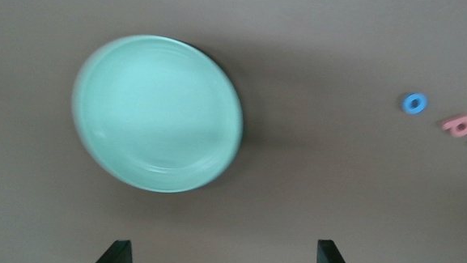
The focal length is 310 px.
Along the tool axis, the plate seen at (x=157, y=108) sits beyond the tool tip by 23.2 cm.
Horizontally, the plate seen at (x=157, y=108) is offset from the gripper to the left.
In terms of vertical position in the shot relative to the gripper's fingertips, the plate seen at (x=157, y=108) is further up.
